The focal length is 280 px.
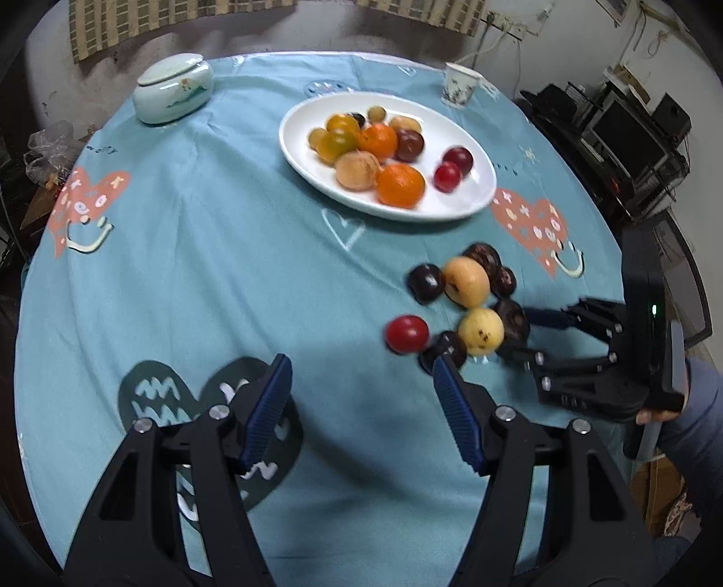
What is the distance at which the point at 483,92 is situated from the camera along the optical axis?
0.503 meters

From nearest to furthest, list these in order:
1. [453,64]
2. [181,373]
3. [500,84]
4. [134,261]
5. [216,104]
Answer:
[181,373], [134,261], [216,104], [453,64], [500,84]

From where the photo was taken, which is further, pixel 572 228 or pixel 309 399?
pixel 572 228

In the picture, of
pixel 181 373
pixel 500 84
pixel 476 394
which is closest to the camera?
pixel 476 394

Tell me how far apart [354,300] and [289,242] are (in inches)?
2.94

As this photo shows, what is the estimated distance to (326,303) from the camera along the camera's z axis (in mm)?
212

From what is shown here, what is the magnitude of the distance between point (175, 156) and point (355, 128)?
8.70 inches

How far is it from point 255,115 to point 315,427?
37.6cm

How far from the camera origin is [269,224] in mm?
234

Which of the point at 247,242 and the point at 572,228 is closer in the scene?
the point at 247,242

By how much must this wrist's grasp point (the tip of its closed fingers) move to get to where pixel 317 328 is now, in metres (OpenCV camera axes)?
(-0.032, -0.004, 0.071)

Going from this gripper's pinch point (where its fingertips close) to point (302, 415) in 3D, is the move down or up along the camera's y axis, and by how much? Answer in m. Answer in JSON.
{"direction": "down", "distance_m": 0.052}

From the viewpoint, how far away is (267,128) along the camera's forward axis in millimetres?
299

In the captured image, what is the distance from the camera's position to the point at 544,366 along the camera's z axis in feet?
0.542

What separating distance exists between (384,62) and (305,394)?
65.2 centimetres

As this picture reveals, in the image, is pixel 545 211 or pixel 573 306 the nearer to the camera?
pixel 573 306

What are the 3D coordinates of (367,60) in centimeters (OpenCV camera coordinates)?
(1.4, -49.3, 45.7)

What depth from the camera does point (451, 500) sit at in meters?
0.155

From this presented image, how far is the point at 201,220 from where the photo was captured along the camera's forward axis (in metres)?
0.222

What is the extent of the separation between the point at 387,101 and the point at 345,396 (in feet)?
1.256

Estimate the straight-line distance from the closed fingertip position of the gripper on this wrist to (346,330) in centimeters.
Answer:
7.6

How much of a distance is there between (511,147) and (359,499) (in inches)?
21.00

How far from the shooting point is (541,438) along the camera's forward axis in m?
0.064

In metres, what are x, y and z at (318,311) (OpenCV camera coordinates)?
(-0.032, 0.019, 0.207)

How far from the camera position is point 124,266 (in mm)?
184

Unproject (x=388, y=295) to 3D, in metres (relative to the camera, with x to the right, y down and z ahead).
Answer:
(0.022, 0.007, 0.225)

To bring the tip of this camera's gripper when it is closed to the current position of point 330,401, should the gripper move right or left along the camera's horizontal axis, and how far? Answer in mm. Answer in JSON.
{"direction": "left", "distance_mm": 21}
